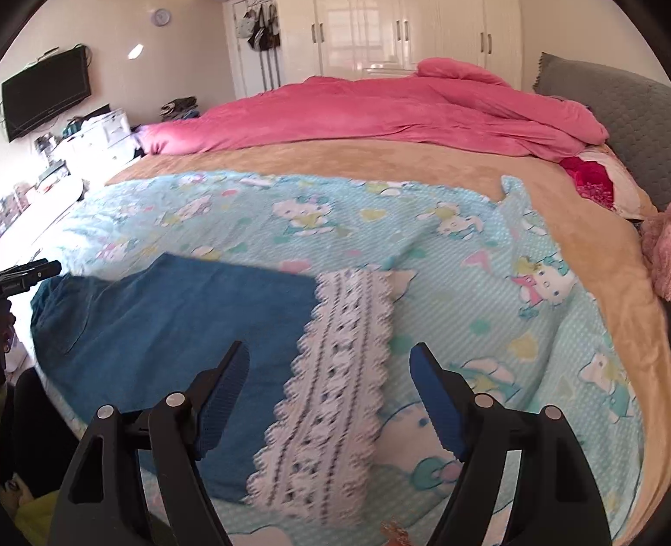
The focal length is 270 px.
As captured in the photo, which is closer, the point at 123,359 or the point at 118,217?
the point at 123,359

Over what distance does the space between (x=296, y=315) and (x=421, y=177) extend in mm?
386

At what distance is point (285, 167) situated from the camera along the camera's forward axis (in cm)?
53.4

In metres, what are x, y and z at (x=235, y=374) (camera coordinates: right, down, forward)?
(-0.038, 0.038, 0.090)

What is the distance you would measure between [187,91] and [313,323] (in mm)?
3096

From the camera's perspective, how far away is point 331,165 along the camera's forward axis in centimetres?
52.1

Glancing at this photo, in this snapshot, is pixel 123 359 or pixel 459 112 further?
pixel 459 112

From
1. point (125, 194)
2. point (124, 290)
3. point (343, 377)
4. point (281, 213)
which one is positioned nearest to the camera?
point (343, 377)

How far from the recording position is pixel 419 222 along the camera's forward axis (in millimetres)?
340

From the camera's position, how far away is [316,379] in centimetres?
18.3

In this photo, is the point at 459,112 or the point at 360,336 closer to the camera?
the point at 360,336

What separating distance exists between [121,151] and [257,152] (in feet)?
5.06

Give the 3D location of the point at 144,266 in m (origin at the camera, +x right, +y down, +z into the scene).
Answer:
(-0.285, -0.011, 0.322)

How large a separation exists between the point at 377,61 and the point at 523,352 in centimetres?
270.2

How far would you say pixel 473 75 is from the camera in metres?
0.66

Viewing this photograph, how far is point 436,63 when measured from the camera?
2.322 ft

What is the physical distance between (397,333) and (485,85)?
965 millimetres

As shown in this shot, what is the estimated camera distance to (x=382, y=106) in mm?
653

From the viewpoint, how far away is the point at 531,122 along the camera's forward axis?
583mm

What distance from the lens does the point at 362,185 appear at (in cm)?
42.0

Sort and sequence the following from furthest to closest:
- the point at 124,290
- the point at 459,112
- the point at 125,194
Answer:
the point at 459,112 > the point at 125,194 > the point at 124,290

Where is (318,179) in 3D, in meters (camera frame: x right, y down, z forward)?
(-0.030, -0.165, 0.450)

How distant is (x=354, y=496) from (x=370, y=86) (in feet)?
3.89
